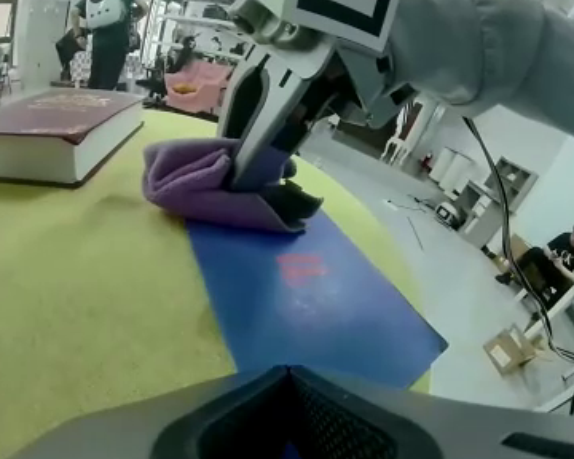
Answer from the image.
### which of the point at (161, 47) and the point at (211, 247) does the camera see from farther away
The point at (161, 47) is more distant.

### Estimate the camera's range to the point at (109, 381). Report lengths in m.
It's about 0.076 m away.

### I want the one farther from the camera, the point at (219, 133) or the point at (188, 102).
The farther one is the point at (188, 102).

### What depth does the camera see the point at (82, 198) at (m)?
Roughly 0.160 m.

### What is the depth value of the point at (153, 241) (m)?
Roughly 0.153 m.

